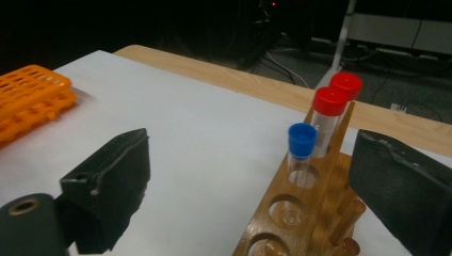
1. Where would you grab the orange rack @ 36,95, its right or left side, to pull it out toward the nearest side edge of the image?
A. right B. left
B
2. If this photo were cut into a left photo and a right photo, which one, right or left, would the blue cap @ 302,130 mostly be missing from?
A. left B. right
A
